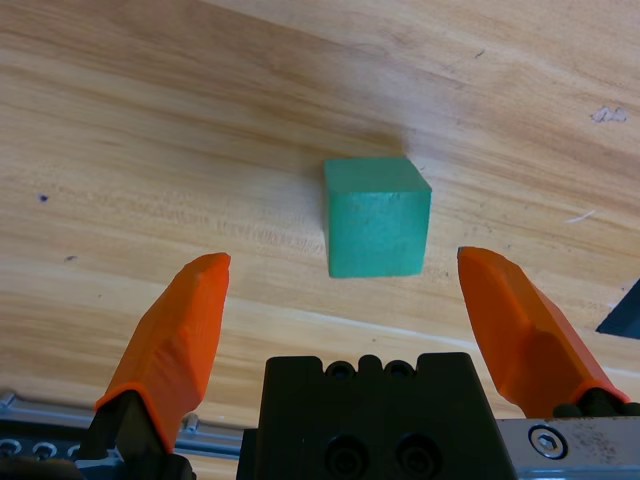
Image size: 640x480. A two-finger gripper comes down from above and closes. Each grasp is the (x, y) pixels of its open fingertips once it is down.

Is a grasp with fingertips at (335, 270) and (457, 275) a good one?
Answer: No

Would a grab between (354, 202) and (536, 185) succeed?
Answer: No

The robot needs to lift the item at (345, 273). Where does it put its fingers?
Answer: [[274, 208], [457, 198]]

